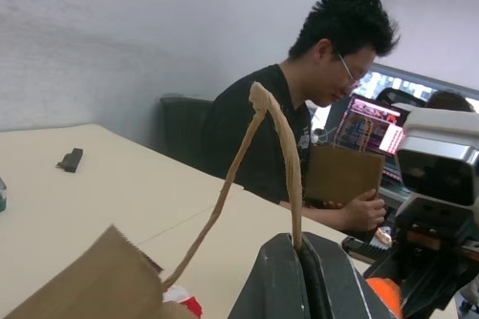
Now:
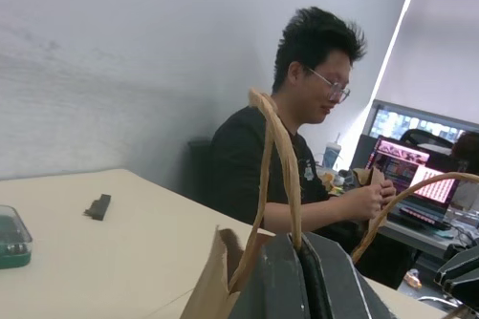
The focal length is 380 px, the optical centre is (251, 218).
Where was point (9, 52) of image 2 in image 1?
out of view
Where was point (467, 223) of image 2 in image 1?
hidden
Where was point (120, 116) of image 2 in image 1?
[91, 70]
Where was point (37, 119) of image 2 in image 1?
[5, 72]
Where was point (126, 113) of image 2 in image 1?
[96, 67]
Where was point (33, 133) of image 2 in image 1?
[1, 86]
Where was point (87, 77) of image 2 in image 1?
[54, 29]
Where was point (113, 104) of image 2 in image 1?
[82, 58]
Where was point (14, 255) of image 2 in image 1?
out of view
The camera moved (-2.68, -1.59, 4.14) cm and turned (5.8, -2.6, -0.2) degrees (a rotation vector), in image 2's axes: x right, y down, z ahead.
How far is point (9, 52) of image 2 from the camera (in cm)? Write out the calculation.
Match in image 1: out of view, so can't triangulate
Depth by eye ≈ 62.2 cm
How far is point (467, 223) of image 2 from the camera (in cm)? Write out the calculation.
Match in image 1: hidden, so can't triangulate
Depth by eye ≈ 141.6 cm
